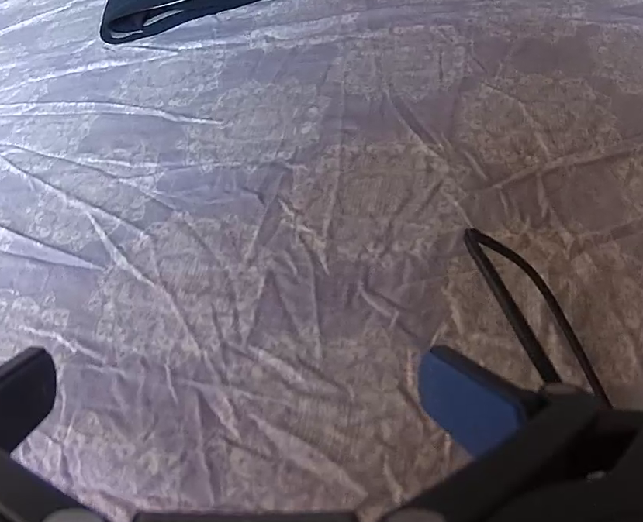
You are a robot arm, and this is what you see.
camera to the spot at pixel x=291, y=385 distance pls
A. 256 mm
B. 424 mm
A.

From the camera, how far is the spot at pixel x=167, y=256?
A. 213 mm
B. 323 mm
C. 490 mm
B.

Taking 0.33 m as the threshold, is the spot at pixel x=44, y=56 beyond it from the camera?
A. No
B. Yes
B.

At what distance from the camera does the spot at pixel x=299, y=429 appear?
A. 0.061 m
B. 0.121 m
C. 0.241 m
C.

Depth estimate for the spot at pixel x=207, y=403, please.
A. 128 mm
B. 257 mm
B.

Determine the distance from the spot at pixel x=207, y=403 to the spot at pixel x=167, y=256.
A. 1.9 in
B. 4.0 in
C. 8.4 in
B.

